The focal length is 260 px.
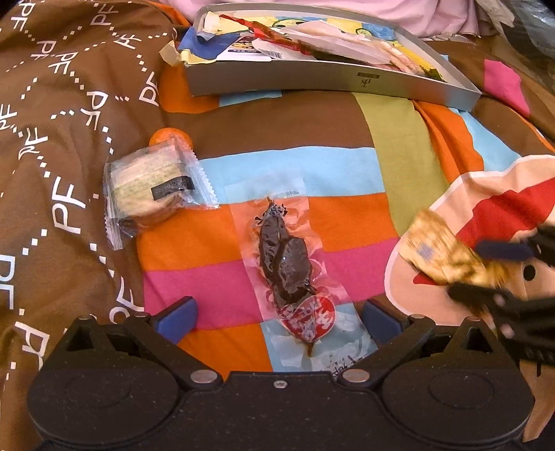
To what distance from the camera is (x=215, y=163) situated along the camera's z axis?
0.181 m

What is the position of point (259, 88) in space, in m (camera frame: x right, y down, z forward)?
(-0.018, -0.137, 0.208)

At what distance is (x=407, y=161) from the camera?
0.207m

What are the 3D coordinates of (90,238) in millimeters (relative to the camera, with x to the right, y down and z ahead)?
(-108, 0, 119)

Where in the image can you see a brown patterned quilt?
[52,121]

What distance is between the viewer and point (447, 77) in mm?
265

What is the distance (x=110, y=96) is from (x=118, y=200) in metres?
0.097

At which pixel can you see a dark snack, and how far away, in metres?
(284, 263), 0.145 metres

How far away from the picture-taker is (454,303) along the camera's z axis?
153 millimetres

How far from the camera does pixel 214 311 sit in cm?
14.1

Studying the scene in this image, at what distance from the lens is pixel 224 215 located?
0.534ft

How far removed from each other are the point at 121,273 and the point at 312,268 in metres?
0.112

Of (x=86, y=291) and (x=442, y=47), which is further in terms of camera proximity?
(x=442, y=47)

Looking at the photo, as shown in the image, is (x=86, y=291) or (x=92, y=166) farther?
(x=92, y=166)

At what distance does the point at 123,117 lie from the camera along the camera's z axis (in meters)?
0.163

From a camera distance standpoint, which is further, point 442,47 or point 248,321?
point 442,47

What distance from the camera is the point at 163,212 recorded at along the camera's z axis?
145mm

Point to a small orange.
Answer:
[169,134]

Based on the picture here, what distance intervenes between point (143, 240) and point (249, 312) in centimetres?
8.3

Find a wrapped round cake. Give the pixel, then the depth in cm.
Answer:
[149,194], 14.0 cm

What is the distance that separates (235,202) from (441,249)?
0.525 feet

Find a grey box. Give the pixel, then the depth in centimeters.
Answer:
(332, 80), 20.5 centimeters
